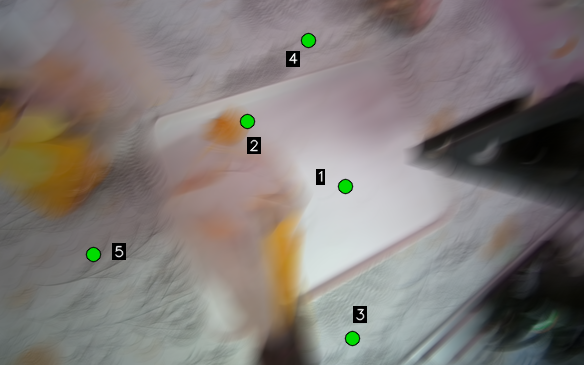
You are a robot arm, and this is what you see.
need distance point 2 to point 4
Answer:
about 16.3 cm
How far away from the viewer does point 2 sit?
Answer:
about 28.5 cm
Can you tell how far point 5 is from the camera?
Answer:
about 22.4 cm
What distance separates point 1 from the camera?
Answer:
about 29.7 cm
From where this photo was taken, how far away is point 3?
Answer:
about 26.7 cm
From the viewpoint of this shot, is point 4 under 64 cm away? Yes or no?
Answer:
yes
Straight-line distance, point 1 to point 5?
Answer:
about 31.5 cm
